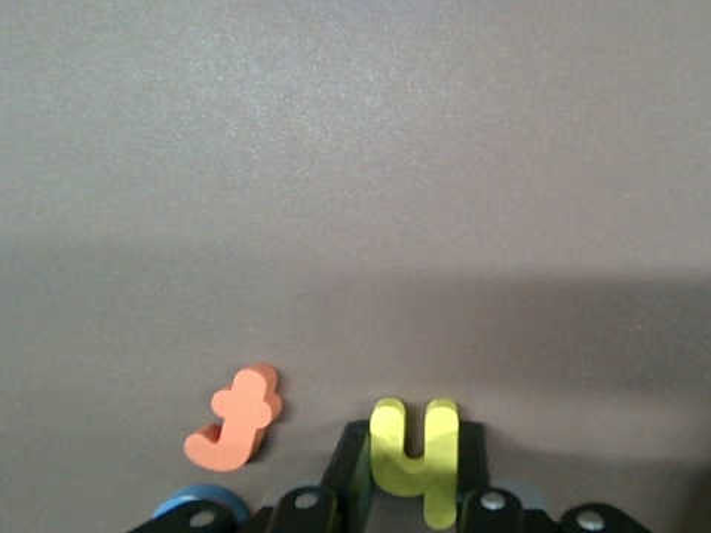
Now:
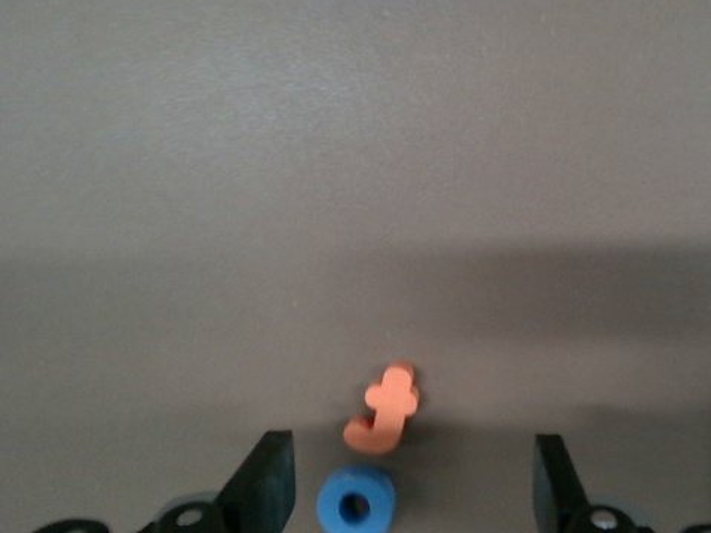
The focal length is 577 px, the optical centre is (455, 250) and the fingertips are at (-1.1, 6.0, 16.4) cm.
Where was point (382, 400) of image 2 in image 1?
[231, 407]
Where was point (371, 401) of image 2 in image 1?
[218, 407]
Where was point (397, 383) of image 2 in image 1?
[250, 389]
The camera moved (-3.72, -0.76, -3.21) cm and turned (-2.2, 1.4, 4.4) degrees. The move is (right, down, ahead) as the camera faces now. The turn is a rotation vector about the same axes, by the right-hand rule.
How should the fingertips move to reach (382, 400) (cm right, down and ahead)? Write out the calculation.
Same point in image 1: (231, 407)
Lens distortion: small
With the camera's turn undone = (231, 407) rotated by (2.2, -1.4, -4.4) degrees = (229, 402)
Shift in x = 229 - 382 = -153 px
Pixels from centre = 229 - 455 = -226 px
Depth = (focal length × move right - pixels from centre × move ahead) / shift = (577 × (-3.72) - (-226) × (-3.21)) / (-153) = (-2146.44 - 725.46) / (-153) = -2871.9 / (-153) = 18.8 cm
Right of the camera = (x - centre x) × depth / focal length = (382 - 455) × 18.8 / 577 = -2.4 cm
Down from the camera = (y - centre y) × depth / focal length = (400 - 250) × 18.8 / 577 = 4.9 cm
Offset = (right, down, depth) - fingertips = (-2.4, 4.9, 18.8) - (-1.1, 6.0, 16.4) = (-1.3, -1.1, 2.4) cm
Between the fingers? no
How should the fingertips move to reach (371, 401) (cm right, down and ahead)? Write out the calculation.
Same point in image 1: (218, 407)
Lens distortion: small
With the camera's turn undone = (218, 407) rotated by (2.2, -1.4, -4.4) degrees = (216, 403)
Shift in x = 216 - 371 = -155 px
Pixels from centre = 216 - 455 = -239 px
Depth = (focal length × move right - pixels from centre × move ahead) / shift = (577 × (-3.72) - (-239) × (-3.21)) / (-155) = (-2146.44 - 767.19) / (-155) = -2913.63 / (-155) = 18.8 cm
Right of the camera = (x - centre x) × depth / focal length = (371 - 455) × 18.8 / 577 = -2.7 cm
Down from the camera = (y - centre y) × depth / focal length = (401 - 250) × 18.8 / 577 = 4.9 cm
Offset = (right, down, depth) - fingertips = (-2.7, 4.9, 18.8) - (-1.1, 6.0, 16.4) = (-1.6, -1.1, 2.4) cm
Between the fingers? no
